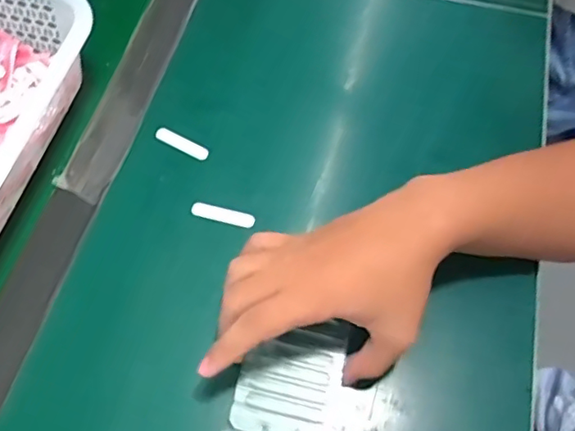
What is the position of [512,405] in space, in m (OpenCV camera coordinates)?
(0.152, 0.128, 0.403)

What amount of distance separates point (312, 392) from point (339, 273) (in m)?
0.09

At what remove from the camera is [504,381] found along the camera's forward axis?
41.1 cm

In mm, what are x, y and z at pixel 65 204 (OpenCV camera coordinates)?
(-184, -9, 461)

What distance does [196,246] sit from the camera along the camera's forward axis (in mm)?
459

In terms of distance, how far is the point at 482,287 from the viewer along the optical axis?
43.8cm

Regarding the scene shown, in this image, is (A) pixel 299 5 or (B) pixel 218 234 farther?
(A) pixel 299 5

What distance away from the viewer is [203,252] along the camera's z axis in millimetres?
460

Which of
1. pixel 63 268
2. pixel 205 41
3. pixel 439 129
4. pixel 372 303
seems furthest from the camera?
pixel 439 129

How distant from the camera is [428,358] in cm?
41.2

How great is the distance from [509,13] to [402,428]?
0.42 m

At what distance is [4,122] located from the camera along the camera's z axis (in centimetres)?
45.6

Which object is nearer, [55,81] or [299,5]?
[55,81]

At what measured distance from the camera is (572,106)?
0.83 metres

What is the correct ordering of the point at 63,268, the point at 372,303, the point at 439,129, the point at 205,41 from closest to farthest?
1. the point at 372,303
2. the point at 63,268
3. the point at 205,41
4. the point at 439,129

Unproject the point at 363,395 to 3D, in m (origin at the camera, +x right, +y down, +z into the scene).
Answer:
(0.051, 0.121, 0.396)

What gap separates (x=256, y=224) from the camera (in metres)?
0.46

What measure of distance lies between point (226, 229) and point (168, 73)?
0.17 m

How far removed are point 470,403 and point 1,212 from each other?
0.37 meters

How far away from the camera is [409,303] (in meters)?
0.36

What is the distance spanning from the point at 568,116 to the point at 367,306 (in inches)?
25.30

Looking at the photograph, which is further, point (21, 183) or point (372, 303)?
point (21, 183)

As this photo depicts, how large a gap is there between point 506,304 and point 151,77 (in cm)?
37.3
